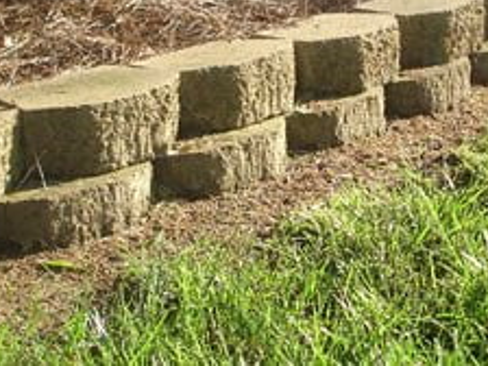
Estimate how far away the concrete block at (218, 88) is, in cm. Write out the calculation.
Opposite edges: (150, 66), (286, 40)
Actual size: about 34.9 cm
Size in the image = sqrt((286 - 150)^2 + (66 - 40)^2) = 138 px
Focal length: about 1240 px
Depth = focal length * actual size / size in the image = 1240 * 34.9 / 138 = 313.6 cm
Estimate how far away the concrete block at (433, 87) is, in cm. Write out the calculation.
Opposite edges: (386, 99), (471, 80)
Actual size: about 25.8 cm
Size in the image = sqrt((471 - 386)^2 + (99 - 80)^2) = 87 px
Depth = focal length * actual size / size in the image = 1240 * 25.8 / 87 = 367.7 cm
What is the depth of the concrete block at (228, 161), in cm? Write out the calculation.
Opposite edges: (155, 179), (286, 146)
Actual size: about 33.7 cm
Size in the image = sqrt((286 - 155)^2 + (179 - 146)^2) = 135 px
Depth = focal length * actual size / size in the image = 1240 * 33.7 / 135 = 309.5 cm
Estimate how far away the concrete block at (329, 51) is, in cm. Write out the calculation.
Opposite edges: (267, 37), (393, 15)
Actual size: about 35.1 cm
Size in the image = sqrt((393 - 267)^2 + (37 - 15)^2) = 128 px
Depth = focal length * actual size / size in the image = 1240 * 35.1 / 128 = 340.0 cm
